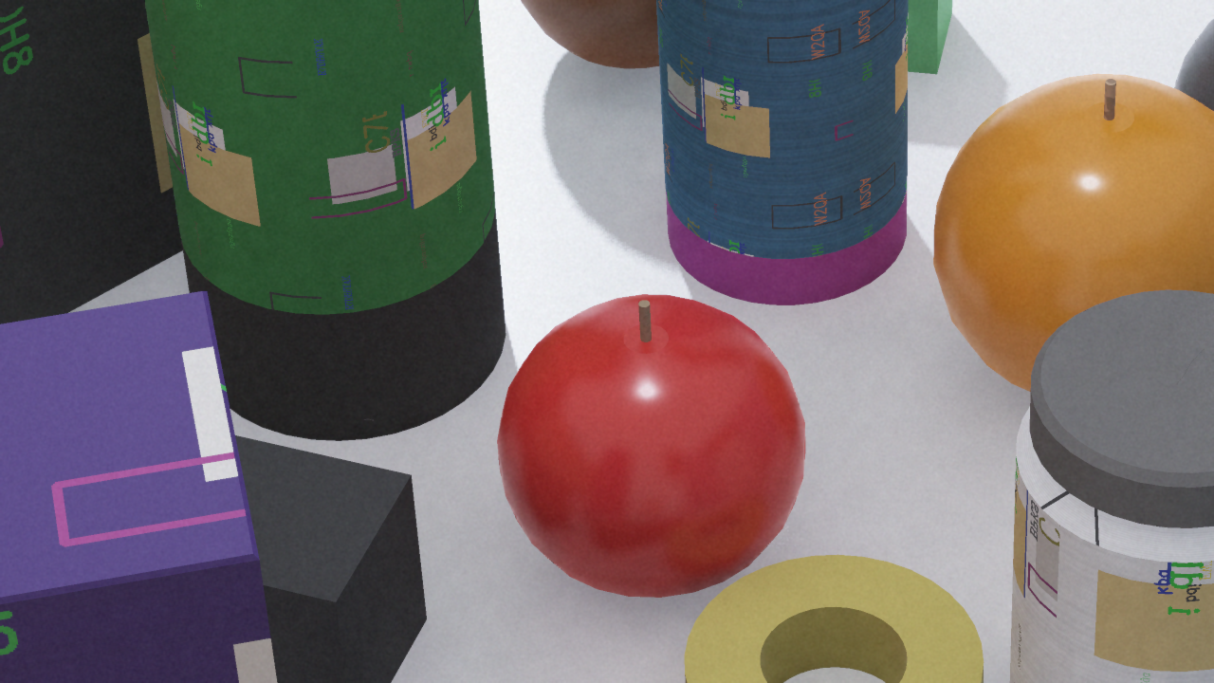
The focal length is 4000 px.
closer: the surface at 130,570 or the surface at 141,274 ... the surface at 130,570
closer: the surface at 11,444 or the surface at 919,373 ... the surface at 11,444
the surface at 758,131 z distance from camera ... 95.3 centimeters
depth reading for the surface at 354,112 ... 89.5 centimeters
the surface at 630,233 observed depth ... 101.2 centimeters
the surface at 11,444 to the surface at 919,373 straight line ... 35.8 centimeters
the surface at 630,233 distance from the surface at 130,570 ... 39.6 centimeters
